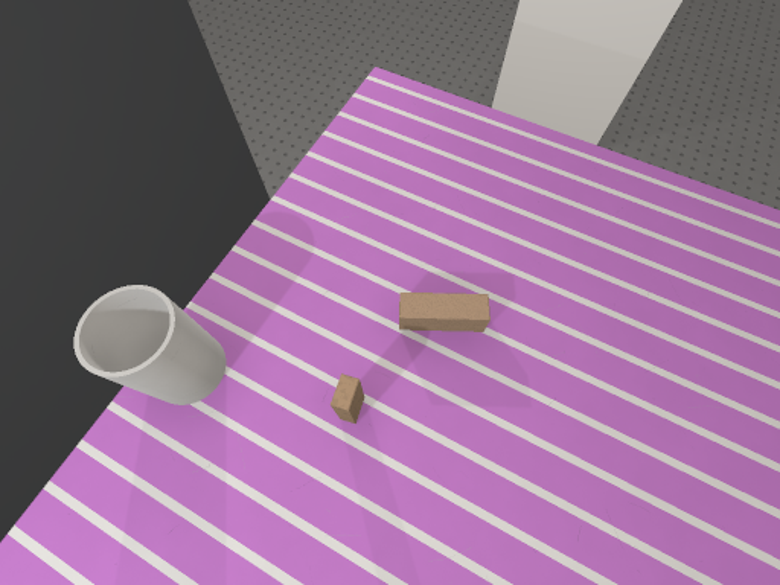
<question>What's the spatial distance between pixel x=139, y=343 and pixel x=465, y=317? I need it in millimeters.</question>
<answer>257 millimeters.</answer>
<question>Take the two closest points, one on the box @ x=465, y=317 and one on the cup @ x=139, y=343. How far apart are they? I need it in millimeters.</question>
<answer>149 millimeters.</answer>
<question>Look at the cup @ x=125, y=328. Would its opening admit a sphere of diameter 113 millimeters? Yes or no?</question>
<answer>No.</answer>
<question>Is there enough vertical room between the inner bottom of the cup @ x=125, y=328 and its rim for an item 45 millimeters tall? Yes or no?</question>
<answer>Yes.</answer>
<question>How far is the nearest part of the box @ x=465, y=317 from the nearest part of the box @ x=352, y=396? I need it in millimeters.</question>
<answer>65 millimeters.</answer>
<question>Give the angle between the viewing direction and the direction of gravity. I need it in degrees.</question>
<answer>25°.</answer>
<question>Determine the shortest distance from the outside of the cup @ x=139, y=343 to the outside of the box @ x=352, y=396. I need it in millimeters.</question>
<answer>105 millimeters.</answer>
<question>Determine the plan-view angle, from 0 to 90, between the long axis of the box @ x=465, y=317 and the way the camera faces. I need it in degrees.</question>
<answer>88°.</answer>
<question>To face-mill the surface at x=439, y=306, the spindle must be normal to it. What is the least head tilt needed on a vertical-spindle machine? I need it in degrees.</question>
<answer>0°.</answer>
